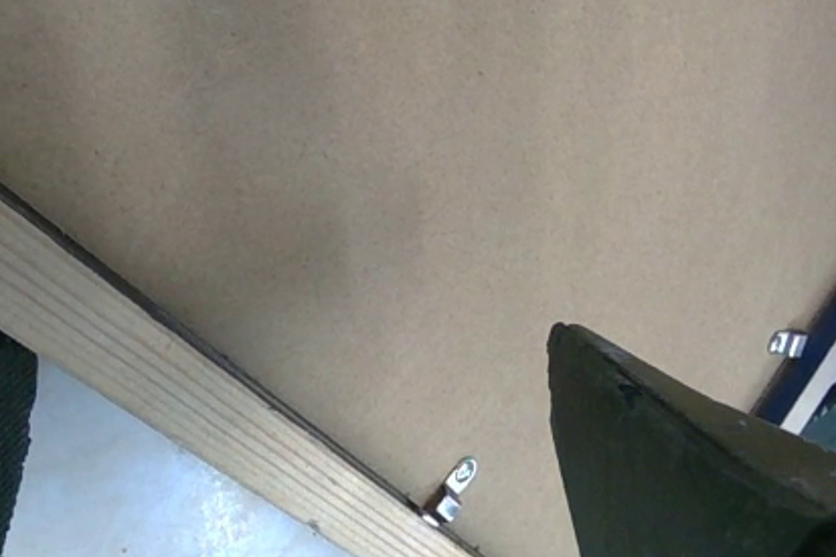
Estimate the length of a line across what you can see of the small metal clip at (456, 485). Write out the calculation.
Physical size ≈ 2.0 cm
Edge pixels: (431, 524), (475, 458)
Size in pixels = sqrt((475 - 431)^2 + (524 - 458)^2) = 79 px
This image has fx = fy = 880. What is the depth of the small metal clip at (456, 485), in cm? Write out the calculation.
Distance = focal length * physical size / size in pixels = 880 * 2.0 / 79 = 22.3 cm
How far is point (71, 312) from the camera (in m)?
0.145
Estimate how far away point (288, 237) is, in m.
0.176
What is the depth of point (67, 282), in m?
0.142
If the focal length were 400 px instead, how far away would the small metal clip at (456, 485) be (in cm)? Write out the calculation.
Distance = focal length * physical size / size in pixels = 400 * 2.0 / 79 = 10.1 cm
